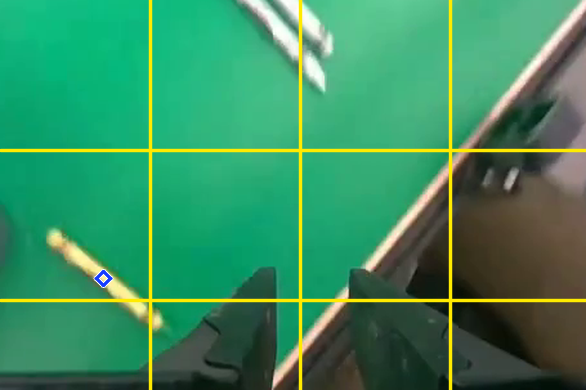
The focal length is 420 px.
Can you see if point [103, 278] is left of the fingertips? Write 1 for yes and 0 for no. 1
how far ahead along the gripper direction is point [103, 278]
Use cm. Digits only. 11.5
